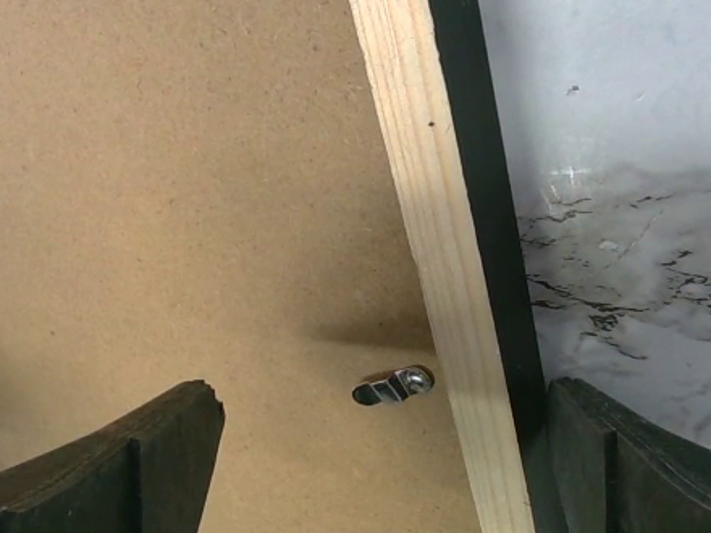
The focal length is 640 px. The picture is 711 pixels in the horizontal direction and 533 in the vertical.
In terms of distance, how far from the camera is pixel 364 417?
0.175 metres

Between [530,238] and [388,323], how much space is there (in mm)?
42

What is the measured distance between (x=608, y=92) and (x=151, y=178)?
12.4 centimetres

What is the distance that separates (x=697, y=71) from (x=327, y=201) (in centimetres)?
8.2

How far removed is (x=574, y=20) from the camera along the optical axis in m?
0.111

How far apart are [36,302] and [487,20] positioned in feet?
0.666

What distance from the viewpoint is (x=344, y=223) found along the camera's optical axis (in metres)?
0.152

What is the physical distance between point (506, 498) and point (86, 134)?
6.04 inches

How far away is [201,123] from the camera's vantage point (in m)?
0.165

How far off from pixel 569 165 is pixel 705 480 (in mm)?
66

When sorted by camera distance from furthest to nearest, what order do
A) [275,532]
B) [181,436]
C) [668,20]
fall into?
1. [275,532]
2. [181,436]
3. [668,20]

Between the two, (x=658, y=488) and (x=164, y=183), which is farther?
(x=164, y=183)

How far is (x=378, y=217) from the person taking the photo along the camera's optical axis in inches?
5.73

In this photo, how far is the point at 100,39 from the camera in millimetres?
173

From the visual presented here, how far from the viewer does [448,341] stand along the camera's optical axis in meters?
0.137

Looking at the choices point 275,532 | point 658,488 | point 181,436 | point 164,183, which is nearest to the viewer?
point 658,488

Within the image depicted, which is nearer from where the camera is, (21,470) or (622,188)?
(21,470)

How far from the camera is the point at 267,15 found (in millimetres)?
142

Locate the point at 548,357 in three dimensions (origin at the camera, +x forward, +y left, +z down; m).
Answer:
(0.144, -0.045, 0.021)

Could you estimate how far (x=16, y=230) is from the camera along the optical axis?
0.768 ft

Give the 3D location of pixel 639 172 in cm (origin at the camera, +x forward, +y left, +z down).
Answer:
(11.6, -5.3, -1.8)

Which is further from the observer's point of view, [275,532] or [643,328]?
[275,532]

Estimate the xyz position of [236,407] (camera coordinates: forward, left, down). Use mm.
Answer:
(206, 38, 46)
